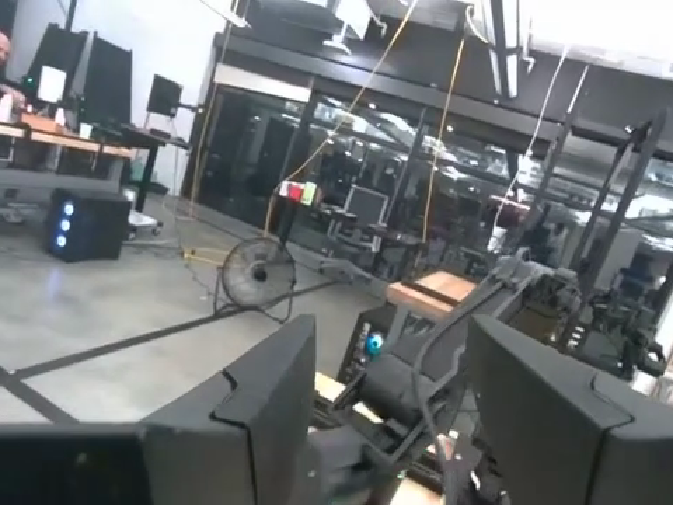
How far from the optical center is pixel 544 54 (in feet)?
14.042

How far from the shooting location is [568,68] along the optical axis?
422.6 cm

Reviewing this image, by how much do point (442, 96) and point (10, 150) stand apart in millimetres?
3709

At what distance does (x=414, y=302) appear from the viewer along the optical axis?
1929 mm

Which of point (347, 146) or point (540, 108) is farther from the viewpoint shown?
point (347, 146)

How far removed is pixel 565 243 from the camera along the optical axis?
423.5 cm

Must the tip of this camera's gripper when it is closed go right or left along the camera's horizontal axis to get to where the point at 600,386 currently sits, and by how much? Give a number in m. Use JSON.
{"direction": "right", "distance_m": 0.026}

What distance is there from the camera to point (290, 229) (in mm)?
5020

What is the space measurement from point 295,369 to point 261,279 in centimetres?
335.3

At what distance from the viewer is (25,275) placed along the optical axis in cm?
290.6

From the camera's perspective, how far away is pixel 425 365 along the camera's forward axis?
39.2cm

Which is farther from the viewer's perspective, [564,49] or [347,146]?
[347,146]

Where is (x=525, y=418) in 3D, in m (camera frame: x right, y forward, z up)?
(0.033, 0.077, -0.029)

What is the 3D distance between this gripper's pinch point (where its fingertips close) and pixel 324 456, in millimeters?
247

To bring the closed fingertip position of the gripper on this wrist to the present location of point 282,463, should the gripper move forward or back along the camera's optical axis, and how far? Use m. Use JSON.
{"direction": "back", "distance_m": 0.034}

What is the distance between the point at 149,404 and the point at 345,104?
3.894 metres

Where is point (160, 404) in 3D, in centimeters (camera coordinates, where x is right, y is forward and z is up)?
(-78.9, 207.1, -68.5)

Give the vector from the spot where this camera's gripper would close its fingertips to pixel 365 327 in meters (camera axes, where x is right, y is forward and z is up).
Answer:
(0.154, 2.519, -0.414)

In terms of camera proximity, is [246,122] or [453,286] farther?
[246,122]

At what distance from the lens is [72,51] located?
3.763 metres

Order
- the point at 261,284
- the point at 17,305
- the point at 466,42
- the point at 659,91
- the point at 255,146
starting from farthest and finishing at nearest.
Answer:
the point at 255,146
the point at 466,42
the point at 659,91
the point at 261,284
the point at 17,305

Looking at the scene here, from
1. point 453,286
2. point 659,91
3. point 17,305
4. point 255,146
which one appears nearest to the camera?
point 453,286

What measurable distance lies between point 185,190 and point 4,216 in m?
2.323

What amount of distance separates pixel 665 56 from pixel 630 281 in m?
1.931

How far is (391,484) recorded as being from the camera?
0.374 meters

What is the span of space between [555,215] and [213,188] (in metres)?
3.813

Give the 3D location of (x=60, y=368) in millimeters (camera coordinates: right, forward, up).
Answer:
(-1258, 2122, -530)
